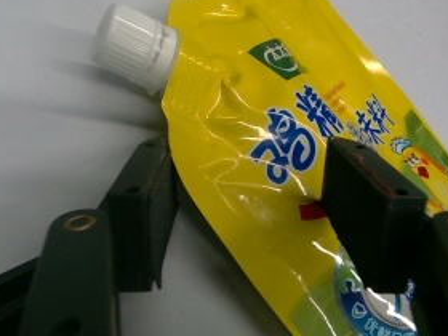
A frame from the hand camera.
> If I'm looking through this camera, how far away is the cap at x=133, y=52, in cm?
10.5 centimeters.
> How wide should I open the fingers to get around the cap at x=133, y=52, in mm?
24 millimeters.
